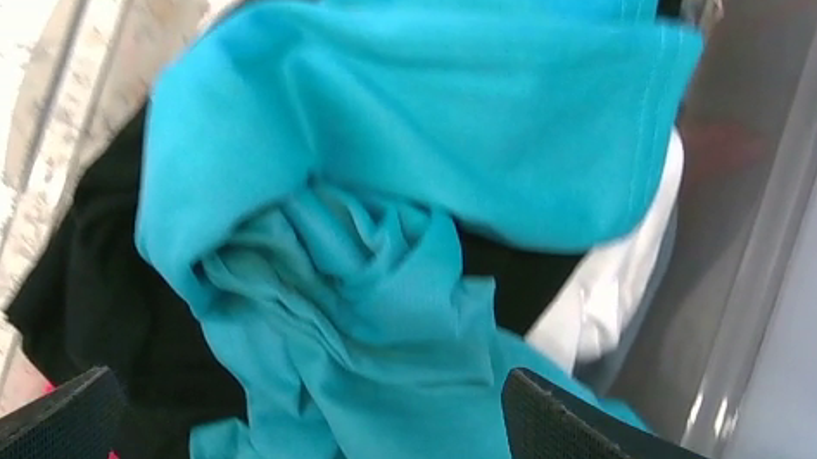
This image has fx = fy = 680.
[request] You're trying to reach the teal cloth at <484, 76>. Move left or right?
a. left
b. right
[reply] b. right
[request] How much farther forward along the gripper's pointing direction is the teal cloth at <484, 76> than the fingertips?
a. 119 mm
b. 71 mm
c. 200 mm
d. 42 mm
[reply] a. 119 mm
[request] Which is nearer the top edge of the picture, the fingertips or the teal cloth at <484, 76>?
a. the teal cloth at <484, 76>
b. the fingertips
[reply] a. the teal cloth at <484, 76>
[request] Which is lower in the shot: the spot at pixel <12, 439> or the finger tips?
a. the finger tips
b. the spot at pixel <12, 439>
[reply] b. the spot at pixel <12, 439>
